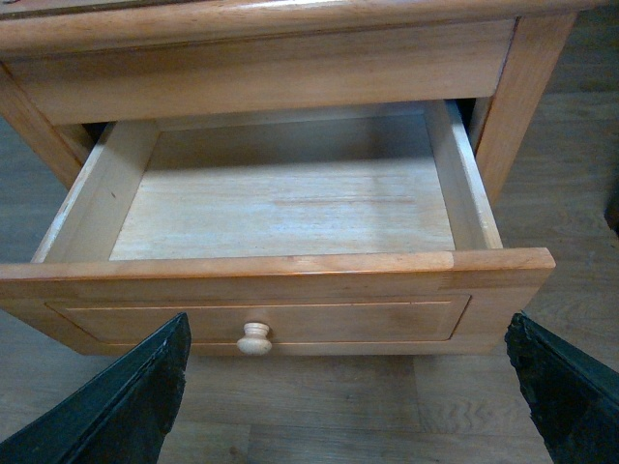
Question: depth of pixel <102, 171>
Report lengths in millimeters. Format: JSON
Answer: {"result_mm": 359}

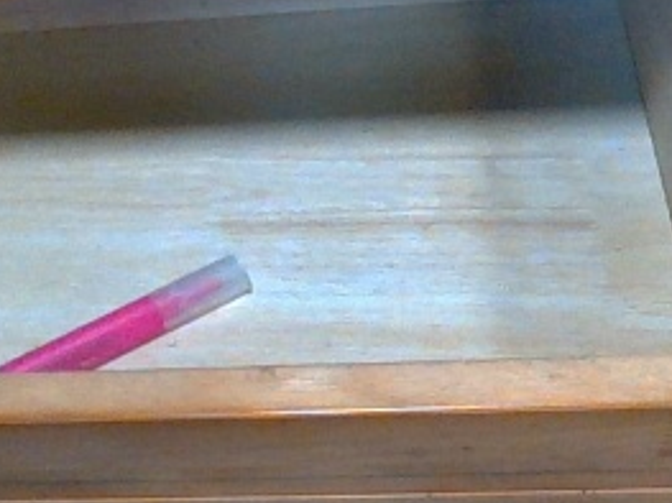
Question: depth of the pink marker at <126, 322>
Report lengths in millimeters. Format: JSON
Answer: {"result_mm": 360}

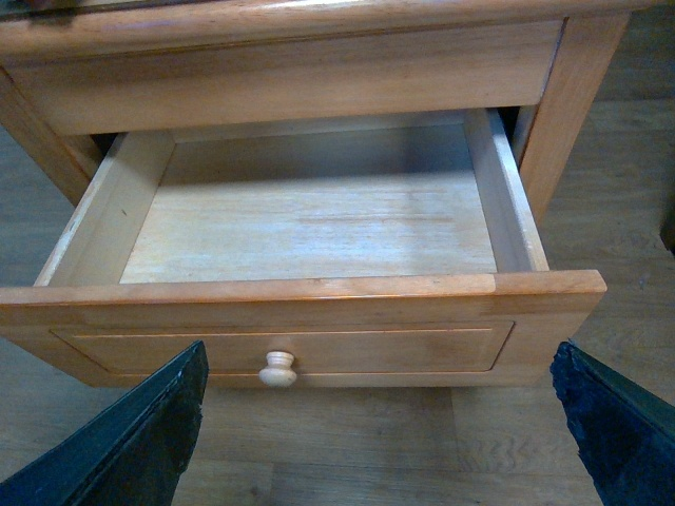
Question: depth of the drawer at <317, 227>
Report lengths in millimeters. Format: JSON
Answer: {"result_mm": 389}

